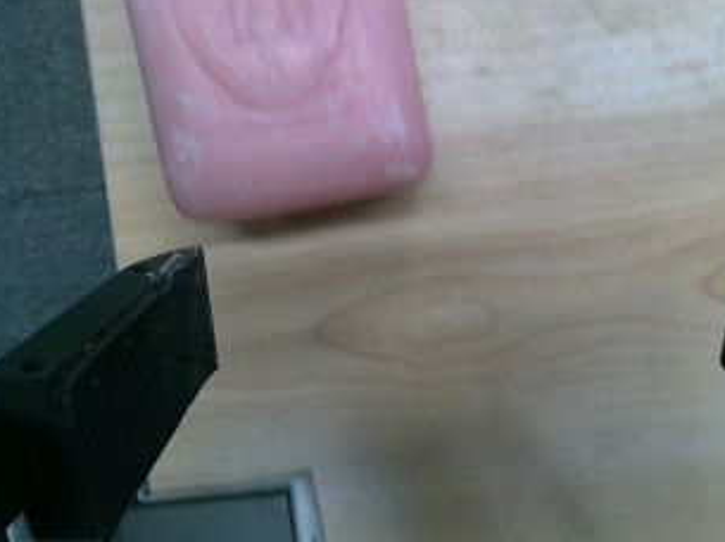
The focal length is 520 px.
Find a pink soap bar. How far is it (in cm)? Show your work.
Location: (288, 84)
Edges: (149, 102), (411, 55)
Size in the image = √((411 - 149)² + (102 - 55)²) = 266 px
Actual size ≈ 4.9 cm
Distance = focal length · actual size / size in the image = 520 · 4.9 / 266 = 9.6 cm
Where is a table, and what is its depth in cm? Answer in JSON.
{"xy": [576, 210], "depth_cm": 12.7}
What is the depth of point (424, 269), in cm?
12.9
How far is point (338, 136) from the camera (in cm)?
9.5
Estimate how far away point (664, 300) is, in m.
0.130
